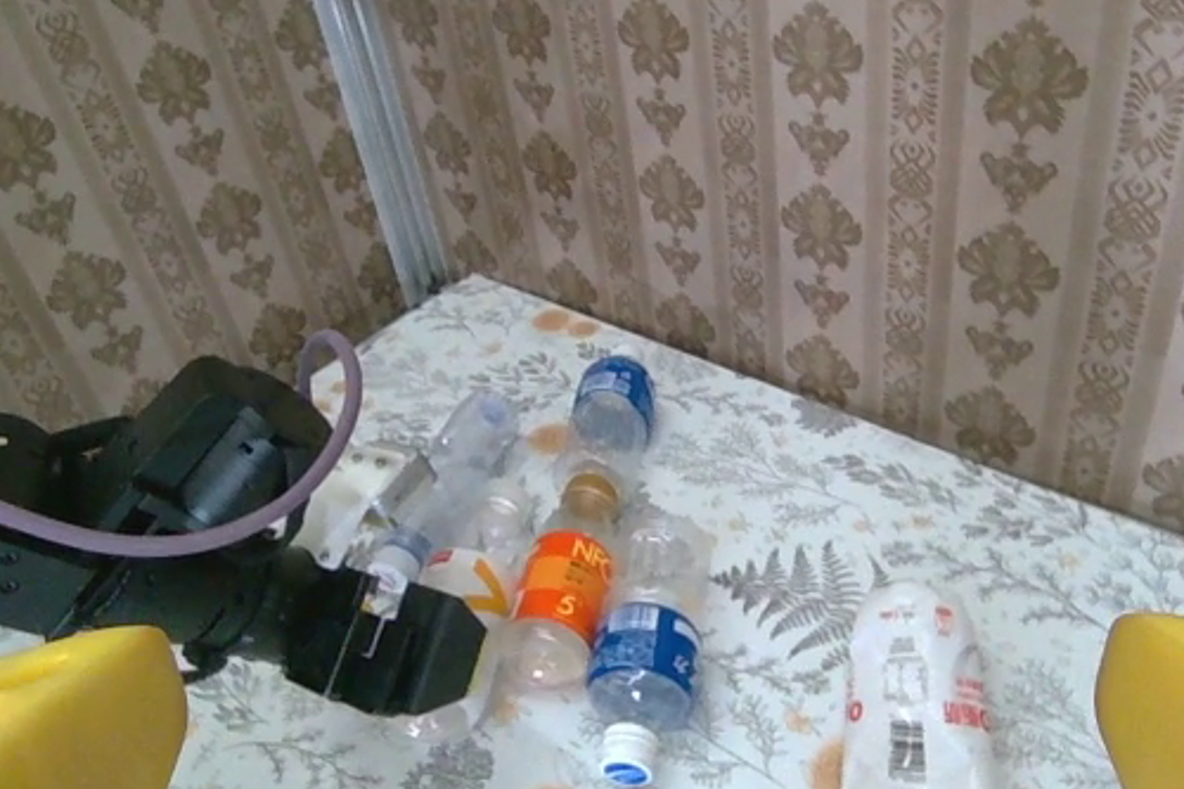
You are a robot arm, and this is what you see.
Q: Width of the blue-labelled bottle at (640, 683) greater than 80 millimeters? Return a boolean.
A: false
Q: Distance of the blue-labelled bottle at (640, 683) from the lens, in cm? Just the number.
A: 52.2
